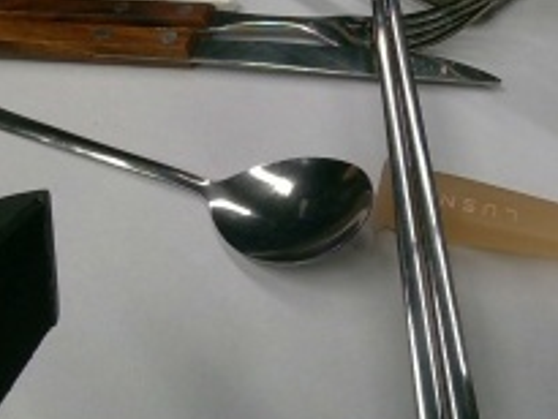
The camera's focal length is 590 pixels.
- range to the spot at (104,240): 17.3 centimeters
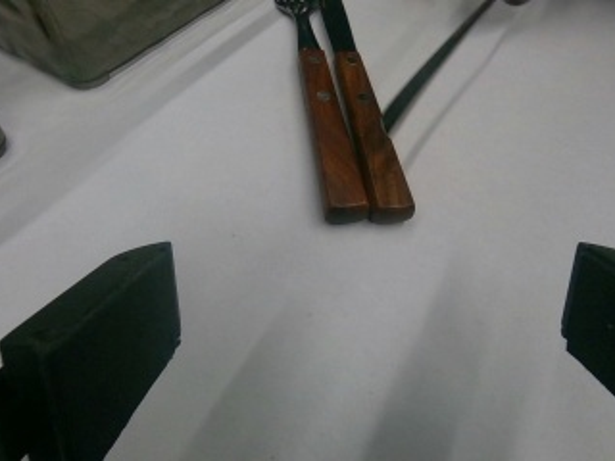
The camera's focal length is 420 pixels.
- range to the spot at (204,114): 18.4 centimeters
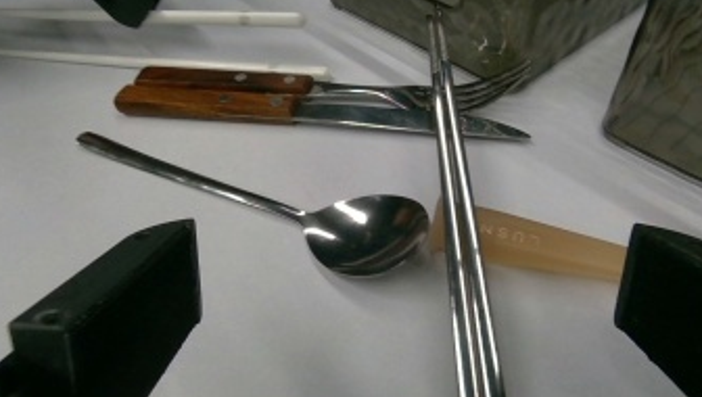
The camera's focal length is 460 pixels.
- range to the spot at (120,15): 25.1 centimeters
